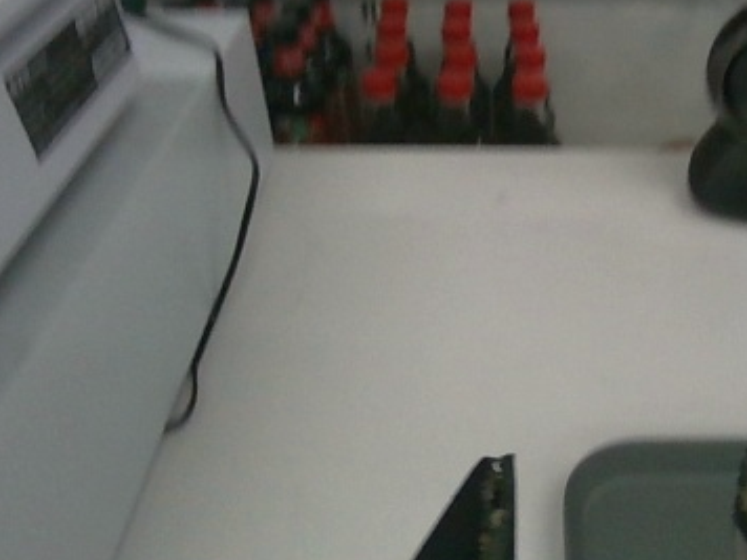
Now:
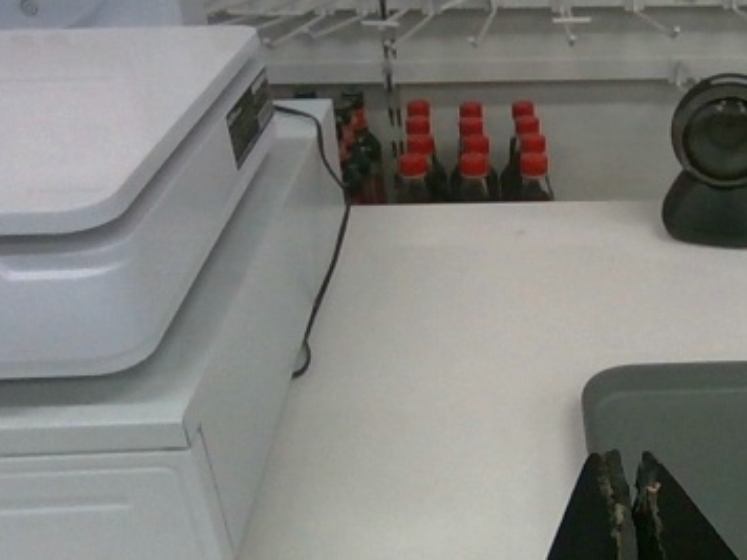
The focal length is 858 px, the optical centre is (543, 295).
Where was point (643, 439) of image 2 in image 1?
out of view
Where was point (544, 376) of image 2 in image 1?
[516, 437]
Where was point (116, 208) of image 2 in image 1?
out of view
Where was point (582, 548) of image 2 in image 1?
on the gripper
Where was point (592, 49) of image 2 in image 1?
out of view
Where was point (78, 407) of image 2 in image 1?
out of view
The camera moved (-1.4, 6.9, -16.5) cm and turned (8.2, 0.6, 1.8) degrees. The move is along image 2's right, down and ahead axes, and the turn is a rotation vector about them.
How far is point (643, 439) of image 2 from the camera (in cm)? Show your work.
Same point in image 1: out of view, so can't triangulate
Depth ≈ 48.5 cm
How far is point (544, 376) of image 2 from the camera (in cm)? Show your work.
Same point in image 1: (516, 437)
Lens distortion: small
Corrected for the turn = (516, 437) rotated by (-8.2, -0.6, -1.8) degrees = (512, 568)
Disparity in y = 568 − 376 = 192 px
Pixels from centre = 568 − 295 = 273 px
Depth = (focal length × move down − pixels from centre × move ahead) / disparity = (858 × 6.9 − 273 × (-16.5)) / 192 = (5920.2 − (-4504.5)) / 192 = 10424.7 / 192 = 54.3 cm
